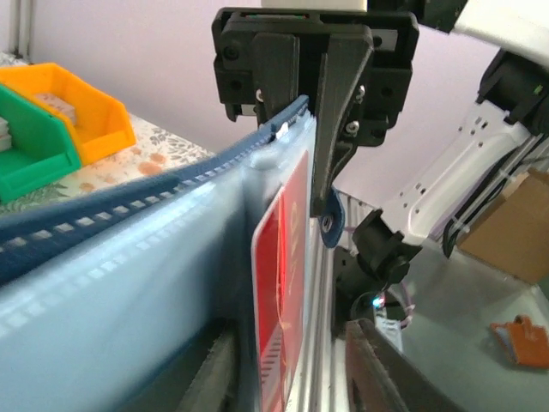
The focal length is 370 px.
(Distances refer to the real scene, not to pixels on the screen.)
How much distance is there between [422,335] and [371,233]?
0.21 m

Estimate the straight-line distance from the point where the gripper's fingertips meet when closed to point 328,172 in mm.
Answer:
74

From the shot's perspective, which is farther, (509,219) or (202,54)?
(509,219)

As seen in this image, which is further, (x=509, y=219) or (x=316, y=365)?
(x=509, y=219)

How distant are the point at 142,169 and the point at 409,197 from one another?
1.406ft

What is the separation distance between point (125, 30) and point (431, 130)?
0.65m

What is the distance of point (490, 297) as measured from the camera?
2.546 ft

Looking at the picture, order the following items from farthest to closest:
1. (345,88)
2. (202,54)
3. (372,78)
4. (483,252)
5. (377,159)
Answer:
1. (483,252)
2. (377,159)
3. (202,54)
4. (372,78)
5. (345,88)

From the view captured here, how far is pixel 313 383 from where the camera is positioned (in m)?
0.45

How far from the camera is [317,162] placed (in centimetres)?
14.6

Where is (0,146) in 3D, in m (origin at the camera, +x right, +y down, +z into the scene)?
(-0.380, -0.083, 0.523)

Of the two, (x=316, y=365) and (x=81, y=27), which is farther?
(x=81, y=27)

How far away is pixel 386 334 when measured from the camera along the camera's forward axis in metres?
0.56

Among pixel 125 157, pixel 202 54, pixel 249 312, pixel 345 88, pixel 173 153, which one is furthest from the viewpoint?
pixel 202 54

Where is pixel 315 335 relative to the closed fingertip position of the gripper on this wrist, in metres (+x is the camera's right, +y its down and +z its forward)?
(0.051, 0.142, 0.411)

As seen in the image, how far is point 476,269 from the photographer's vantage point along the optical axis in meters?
0.85

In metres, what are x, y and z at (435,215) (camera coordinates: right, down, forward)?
(0.212, 0.012, 0.481)

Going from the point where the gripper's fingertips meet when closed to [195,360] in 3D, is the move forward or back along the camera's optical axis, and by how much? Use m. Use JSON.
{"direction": "back", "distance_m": 0.025}

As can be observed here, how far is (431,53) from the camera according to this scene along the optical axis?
68.1 cm

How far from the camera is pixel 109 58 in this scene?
77.6 centimetres

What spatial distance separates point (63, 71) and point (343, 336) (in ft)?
1.98

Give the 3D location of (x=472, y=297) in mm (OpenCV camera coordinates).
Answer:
(406, 188, 746)

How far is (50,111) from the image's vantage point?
509 millimetres

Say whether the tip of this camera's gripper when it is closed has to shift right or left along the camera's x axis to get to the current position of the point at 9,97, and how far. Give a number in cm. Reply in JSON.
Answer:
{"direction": "left", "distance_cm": 36.4}

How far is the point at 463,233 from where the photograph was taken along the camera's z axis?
0.85 metres

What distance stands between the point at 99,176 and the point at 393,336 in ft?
1.68

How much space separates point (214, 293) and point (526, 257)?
3.238 ft
